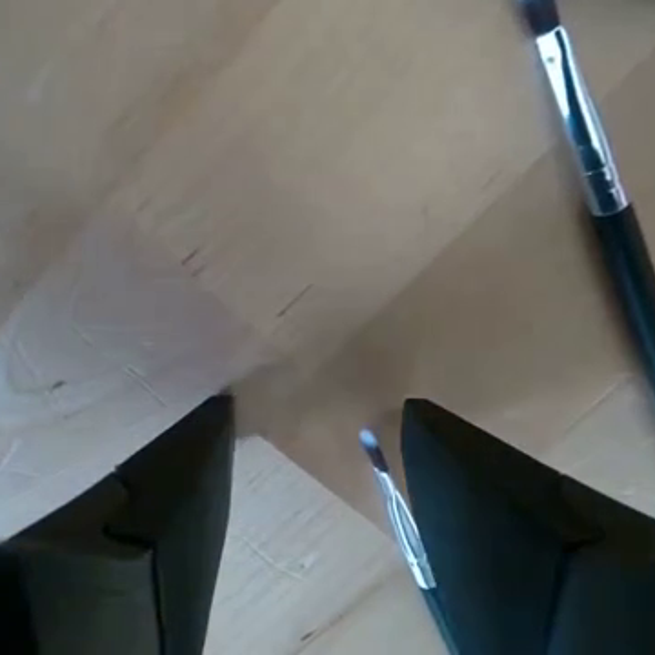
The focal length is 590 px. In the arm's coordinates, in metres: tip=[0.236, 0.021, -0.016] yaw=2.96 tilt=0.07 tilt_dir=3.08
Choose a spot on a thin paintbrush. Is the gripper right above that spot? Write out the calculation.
Thin paintbrush: pixel (397, 519)
Where the gripper would land: (324, 420)
Offset right in the image ≈ 0.016 m
Offset up in the image ≈ -0.023 m
Image right, in the arm's axes = (cos(yaw), sin(yaw)) = (cos(2.96), sin(2.96)) = (-0.984, 0.181)
Image up, in the arm's axes = (-sin(yaw), cos(yaw)) = (-0.181, -0.984)
Move = offset right × image right + offset up × image up = 0.016 × (-0.984, 0.181) + (-0.023) × (-0.181, -0.984) = (-0.012, 0.026) m
New position = tip + move = (0.236, 0.021) + (-0.012, 0.026) = (0.224, 0.047) m
Length of the move = √((-0.012)² + 0.026²) = 0.029 m
Lined up (within 0.02 m)? 0.029 ≥ 0.02, so no
